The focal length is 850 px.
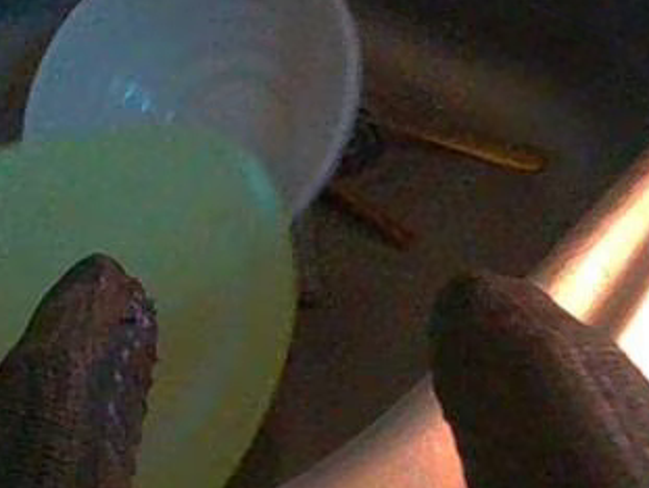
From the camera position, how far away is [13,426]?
6.8cm

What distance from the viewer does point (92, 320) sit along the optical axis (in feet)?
0.278

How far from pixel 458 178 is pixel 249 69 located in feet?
0.428

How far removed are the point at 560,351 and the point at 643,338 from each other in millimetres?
79

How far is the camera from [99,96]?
40.0 cm

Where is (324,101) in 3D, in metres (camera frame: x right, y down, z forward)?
(-0.001, -0.060, 0.362)

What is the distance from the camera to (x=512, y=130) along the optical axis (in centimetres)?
47.6

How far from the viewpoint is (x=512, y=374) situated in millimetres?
84

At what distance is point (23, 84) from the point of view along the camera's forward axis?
430 mm

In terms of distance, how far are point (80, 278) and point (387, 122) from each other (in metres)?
0.397

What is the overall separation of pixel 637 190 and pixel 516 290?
0.098 meters

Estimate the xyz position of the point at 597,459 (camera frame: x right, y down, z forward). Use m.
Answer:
(0.022, 0.017, 0.071)

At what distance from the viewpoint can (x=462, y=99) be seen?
48.6cm

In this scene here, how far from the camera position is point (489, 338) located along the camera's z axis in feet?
0.298

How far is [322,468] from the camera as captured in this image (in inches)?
4.94

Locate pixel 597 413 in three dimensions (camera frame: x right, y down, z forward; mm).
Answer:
(23, 14, 74)

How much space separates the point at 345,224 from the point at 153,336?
0.333m

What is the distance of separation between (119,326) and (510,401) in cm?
4.0
